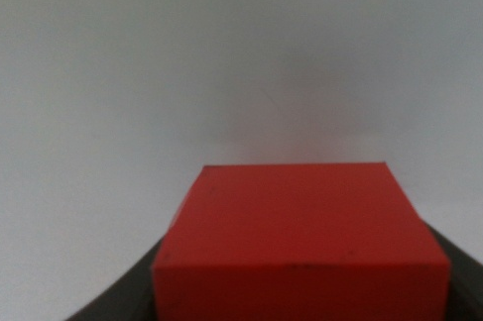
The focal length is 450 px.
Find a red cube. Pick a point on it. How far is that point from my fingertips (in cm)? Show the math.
Where the fingertips would meet: pixel (294, 252), depth ≈ 11.9 cm
Red cube: pixel (300, 244), depth ≈ 8.4 cm
Forward = object depth - fingertip depth = 8.4 - 11.9 = -3.5 cm
Right of the fingertips ≈ 0.0 cm
Down from the fingertips ≈ -1.0 cm
Distance = √(forward² + right² + down²) = √((-3.5)² + 0.0² + (-1.0)²) = 3.6 cm
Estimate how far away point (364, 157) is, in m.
0.145
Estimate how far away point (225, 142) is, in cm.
14.6
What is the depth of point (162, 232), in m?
0.156
